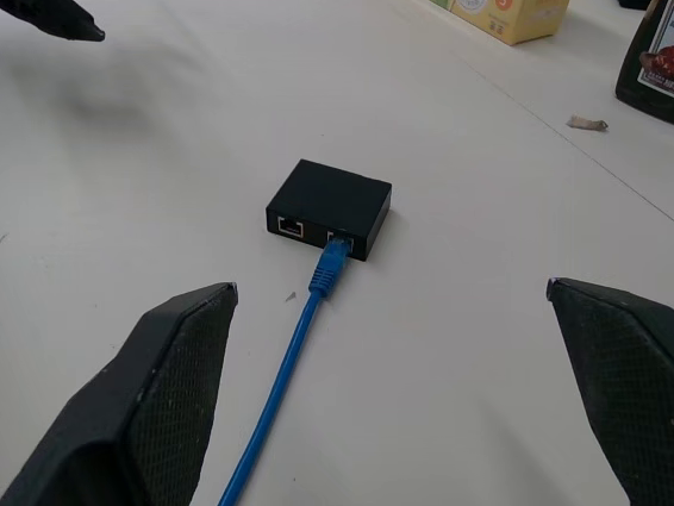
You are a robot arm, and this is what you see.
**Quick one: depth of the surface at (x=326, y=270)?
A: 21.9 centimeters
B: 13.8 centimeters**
A: 21.9 centimeters

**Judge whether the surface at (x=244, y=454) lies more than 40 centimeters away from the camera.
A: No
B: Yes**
A: No

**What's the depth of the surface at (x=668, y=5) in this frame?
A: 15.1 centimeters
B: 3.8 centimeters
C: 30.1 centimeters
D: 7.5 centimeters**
C: 30.1 centimeters

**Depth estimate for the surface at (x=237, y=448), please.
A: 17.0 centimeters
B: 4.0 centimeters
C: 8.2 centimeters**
A: 17.0 centimeters

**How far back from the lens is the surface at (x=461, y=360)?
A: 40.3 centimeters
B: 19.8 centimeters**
B: 19.8 centimeters

